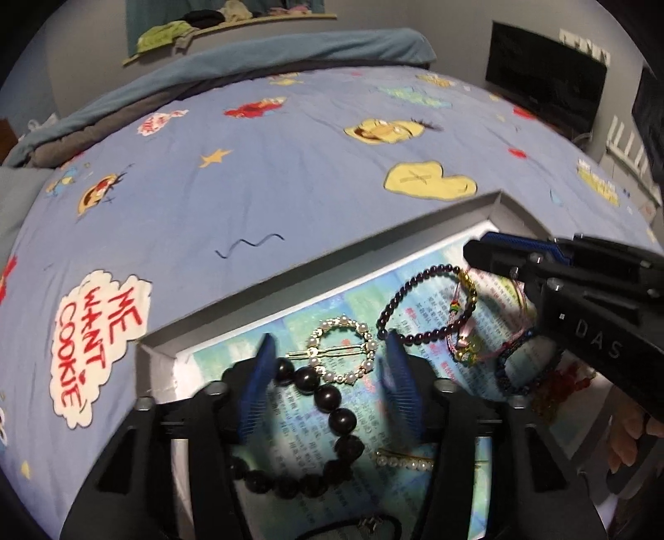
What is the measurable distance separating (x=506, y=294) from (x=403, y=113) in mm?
362

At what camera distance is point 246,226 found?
0.682 feet

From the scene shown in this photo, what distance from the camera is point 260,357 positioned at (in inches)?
3.91

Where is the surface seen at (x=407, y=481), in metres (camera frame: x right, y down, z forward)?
(0.040, 0.108, 0.097)

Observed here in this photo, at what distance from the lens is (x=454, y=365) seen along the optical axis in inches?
5.23

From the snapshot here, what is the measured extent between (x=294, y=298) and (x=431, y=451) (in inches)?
4.74

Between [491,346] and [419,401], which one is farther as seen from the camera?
[491,346]

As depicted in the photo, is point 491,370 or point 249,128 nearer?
point 491,370

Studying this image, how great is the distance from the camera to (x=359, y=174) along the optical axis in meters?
0.245

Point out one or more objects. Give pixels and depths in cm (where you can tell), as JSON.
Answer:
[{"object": "TV", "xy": [544, 92]}, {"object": "dark purple bead bracelet", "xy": [423, 308]}, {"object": "grey tray", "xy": [332, 258], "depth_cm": 14.4}, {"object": "large black bead bracelet", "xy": [328, 399]}, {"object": "pearl ring hair clip", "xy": [342, 351]}, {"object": "black hair tie", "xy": [367, 525]}]

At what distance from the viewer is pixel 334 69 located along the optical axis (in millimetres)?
652

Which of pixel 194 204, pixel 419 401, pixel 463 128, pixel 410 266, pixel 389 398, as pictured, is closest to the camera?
pixel 419 401

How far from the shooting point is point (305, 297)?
156 mm

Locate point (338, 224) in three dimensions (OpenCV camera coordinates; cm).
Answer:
(0.5, -4.0, 20.1)

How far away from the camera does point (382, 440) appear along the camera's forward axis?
112 mm

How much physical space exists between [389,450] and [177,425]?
0.102 metres

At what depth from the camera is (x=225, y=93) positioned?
53.7 centimetres

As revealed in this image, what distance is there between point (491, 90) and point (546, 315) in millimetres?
1718
